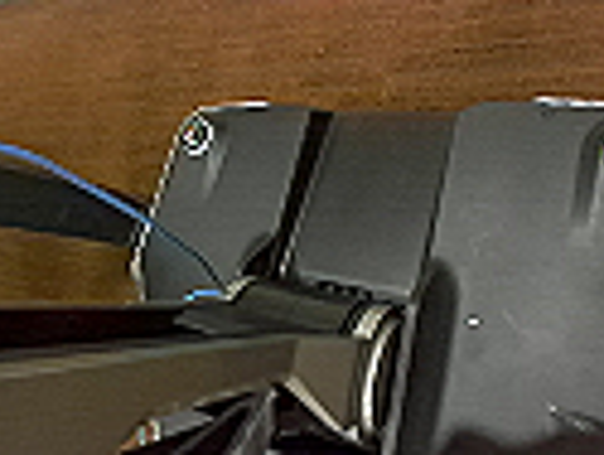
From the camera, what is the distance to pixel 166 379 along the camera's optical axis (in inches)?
8.14

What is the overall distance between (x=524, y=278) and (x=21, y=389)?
0.382 meters

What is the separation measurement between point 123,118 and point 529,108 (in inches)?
36.30

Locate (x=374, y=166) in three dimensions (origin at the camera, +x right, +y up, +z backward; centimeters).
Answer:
(9.2, 7.7, -54.5)

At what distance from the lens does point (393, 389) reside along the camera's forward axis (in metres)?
0.378

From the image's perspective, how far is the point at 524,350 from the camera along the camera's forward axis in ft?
1.236

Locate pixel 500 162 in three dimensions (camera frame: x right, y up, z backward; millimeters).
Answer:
(202, 67, -428)

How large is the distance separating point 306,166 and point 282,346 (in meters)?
0.320

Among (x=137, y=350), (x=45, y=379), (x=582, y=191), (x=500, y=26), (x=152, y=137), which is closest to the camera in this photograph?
(x=45, y=379)

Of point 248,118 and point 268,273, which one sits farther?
point 248,118

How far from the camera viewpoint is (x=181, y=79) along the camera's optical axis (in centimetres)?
100.1

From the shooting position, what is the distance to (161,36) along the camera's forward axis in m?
1.042

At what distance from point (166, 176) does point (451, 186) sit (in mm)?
410

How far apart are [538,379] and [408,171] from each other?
26.5cm

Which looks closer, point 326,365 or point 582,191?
point 326,365

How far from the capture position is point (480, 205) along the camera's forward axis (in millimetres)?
425

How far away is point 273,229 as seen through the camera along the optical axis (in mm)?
543

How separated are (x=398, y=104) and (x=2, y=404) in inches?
28.40

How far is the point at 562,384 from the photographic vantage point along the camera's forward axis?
360mm

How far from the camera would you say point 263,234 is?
0.548m

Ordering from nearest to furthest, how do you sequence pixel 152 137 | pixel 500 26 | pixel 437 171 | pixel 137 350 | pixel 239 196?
1. pixel 137 350
2. pixel 437 171
3. pixel 239 196
4. pixel 500 26
5. pixel 152 137

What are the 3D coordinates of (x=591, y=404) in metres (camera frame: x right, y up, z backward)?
(0.245, -0.150, -0.348)
